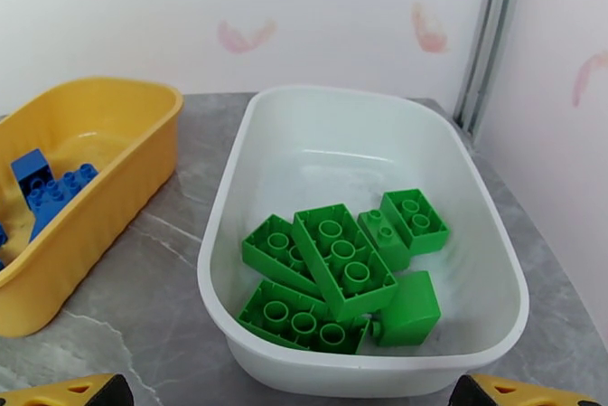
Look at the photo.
Q1. Which side should I shove the yellow tray located at 109,123 from, right or left, so it slides out of the frame across the more distant side edge?
A1. left

Q2. Would someone be mistaken to describe the white tray located at 313,146 as bigger than the green lego brick located at 355,282?
A2. no

